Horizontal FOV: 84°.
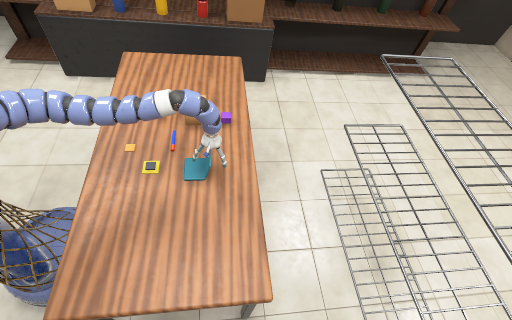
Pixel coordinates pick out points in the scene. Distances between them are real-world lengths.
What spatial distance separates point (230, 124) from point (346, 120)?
66.26 inches

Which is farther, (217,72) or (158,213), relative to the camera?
(217,72)

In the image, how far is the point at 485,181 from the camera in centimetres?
266.8

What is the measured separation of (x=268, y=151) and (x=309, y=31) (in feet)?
5.58

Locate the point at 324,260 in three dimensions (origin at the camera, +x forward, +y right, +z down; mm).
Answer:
(2020, 490, 718)

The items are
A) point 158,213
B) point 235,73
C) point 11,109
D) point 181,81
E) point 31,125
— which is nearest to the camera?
point 11,109

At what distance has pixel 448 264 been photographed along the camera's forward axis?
6.937 ft

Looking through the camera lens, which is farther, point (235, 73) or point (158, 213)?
point (235, 73)

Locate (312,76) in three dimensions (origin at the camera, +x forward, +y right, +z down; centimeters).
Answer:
(335.7, 67.1, -99.2)

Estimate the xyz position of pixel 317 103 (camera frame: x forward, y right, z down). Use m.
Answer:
(3.066, 0.668, -0.613)

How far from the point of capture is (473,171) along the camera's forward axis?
2728mm

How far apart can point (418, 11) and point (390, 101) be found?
1.10m

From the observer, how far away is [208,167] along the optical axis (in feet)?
4.47

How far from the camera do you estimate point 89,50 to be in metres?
2.65

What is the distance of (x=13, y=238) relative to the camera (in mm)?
1296

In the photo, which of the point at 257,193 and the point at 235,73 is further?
the point at 235,73

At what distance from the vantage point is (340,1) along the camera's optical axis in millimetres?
2930

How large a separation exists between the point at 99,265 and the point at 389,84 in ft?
11.48

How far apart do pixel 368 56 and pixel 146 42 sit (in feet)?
8.75

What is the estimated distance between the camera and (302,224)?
85.45 inches

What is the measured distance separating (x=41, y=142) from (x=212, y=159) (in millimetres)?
1749

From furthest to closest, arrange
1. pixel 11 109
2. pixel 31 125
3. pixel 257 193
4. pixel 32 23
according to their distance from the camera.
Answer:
pixel 32 23 → pixel 31 125 → pixel 257 193 → pixel 11 109

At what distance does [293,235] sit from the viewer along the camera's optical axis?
210.7cm
